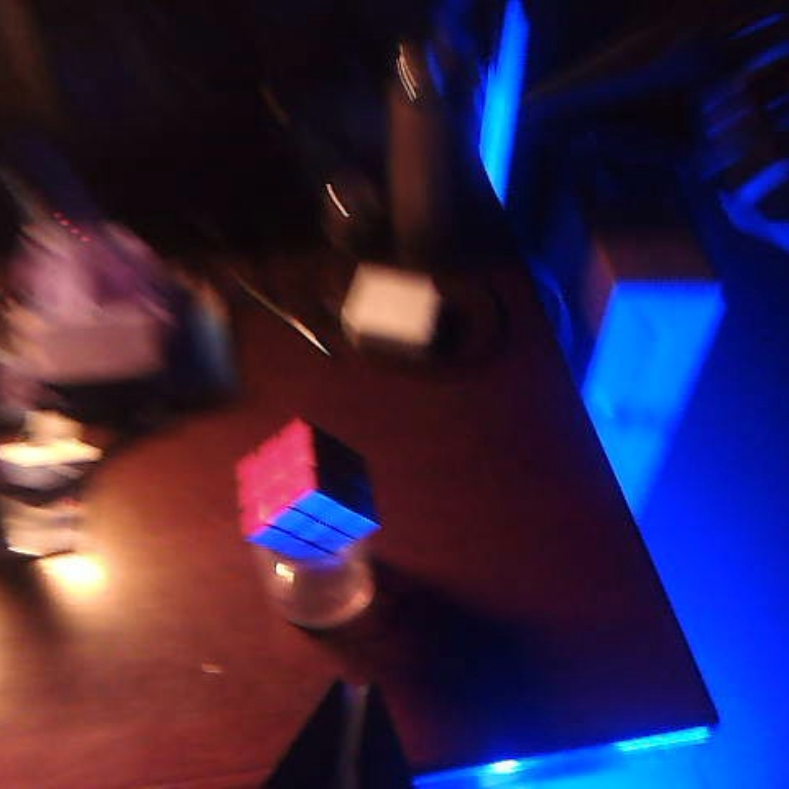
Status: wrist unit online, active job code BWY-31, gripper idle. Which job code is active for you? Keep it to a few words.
Job code BWY-31
The cube at (x=308, y=489): nearer than 17 cm to the end effector's fingertips? True or false?
False.
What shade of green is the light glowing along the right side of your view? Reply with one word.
Blue
Is the gripper more to the left than the point at (x=319, y=589) is? True or false?
False.
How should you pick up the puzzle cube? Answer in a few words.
Grip opposite sides gently, lift straight up.
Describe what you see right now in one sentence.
A blurry, dimly lit brown table holds a puzzle cube resting on a small clear container, with a pale block and other blurred items behind it and strong blue light to the right.
